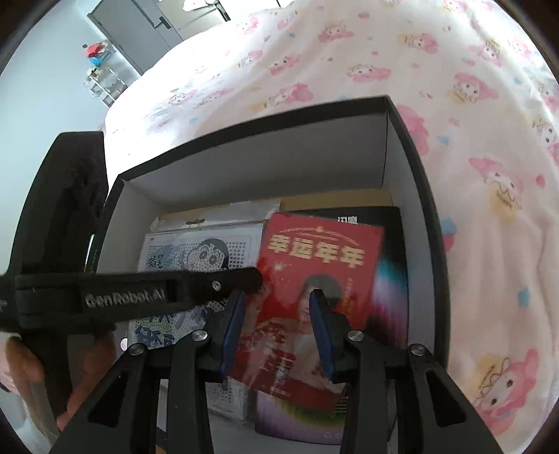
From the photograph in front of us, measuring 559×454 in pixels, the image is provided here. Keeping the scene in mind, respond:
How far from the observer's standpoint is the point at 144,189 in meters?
0.22

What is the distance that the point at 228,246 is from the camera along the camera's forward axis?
7.18 inches

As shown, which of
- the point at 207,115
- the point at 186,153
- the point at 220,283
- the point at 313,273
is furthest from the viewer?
the point at 207,115

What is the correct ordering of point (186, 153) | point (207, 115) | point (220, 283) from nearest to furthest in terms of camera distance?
point (220, 283) < point (186, 153) < point (207, 115)

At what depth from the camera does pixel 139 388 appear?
47 mm

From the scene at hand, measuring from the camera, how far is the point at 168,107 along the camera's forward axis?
1.397 ft

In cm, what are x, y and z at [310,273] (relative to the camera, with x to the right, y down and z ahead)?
(2.2, 2.5, 14.6)

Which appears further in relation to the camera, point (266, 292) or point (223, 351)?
point (266, 292)

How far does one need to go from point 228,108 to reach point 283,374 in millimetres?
387

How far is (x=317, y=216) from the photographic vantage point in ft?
0.53

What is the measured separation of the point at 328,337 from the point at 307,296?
0.205 ft

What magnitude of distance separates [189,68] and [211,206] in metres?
0.62

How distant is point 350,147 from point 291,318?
0.14 metres

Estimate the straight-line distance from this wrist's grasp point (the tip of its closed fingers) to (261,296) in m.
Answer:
0.03

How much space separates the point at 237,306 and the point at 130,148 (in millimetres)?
524

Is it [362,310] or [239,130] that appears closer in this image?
[362,310]

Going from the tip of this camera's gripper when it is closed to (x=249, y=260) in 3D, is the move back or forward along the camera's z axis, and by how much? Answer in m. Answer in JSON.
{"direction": "forward", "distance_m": 0.042}

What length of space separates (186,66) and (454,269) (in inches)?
32.89

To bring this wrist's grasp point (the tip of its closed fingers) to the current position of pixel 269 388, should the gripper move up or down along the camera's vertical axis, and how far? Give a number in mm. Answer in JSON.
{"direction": "down", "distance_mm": 72}

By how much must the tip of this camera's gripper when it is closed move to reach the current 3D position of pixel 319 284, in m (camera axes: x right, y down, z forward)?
(0.027, -0.005, 0.012)

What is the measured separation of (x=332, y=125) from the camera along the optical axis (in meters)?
0.13

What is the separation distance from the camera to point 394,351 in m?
0.07

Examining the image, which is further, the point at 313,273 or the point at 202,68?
the point at 202,68

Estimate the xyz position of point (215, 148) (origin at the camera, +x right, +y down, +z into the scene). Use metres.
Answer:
(-0.051, -0.074, 0.163)

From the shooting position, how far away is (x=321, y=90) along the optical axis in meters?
0.28

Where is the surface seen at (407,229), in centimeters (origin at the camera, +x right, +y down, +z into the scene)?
(8.6, -0.5, 12.4)

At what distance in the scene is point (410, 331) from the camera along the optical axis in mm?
107
